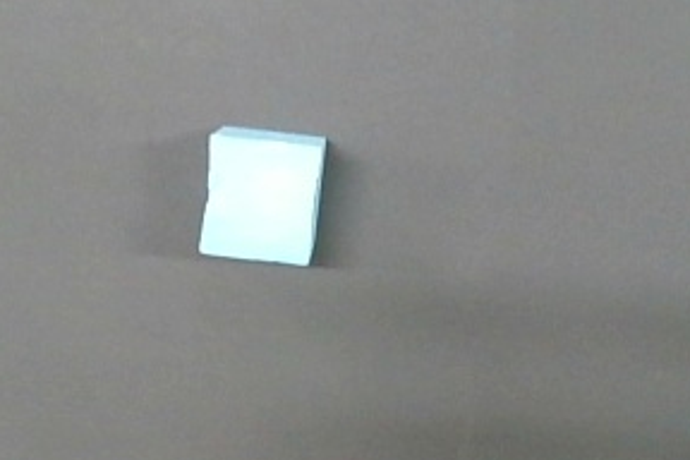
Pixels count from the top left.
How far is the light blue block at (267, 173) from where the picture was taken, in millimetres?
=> 471 millimetres from the camera.
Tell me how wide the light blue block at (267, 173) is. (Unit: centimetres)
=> About 5.7 centimetres across.
